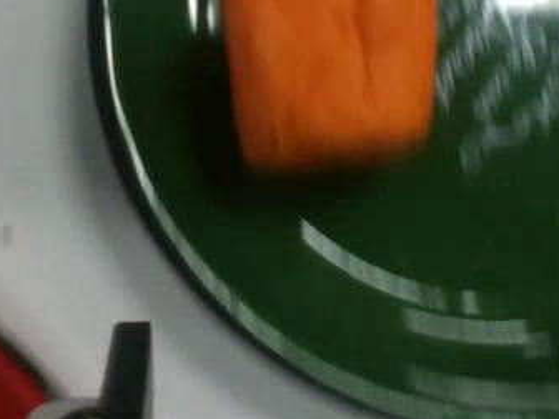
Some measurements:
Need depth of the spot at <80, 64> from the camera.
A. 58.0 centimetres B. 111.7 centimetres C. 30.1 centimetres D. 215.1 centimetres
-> C.
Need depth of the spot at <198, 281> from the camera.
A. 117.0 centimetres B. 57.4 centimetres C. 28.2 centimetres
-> C.
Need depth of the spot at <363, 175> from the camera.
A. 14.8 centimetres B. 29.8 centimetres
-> B.
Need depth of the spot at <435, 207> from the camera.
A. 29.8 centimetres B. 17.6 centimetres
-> A.
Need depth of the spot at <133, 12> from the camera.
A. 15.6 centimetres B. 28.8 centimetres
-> B.
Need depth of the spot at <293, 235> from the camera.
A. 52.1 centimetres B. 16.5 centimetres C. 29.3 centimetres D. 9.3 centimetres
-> C.
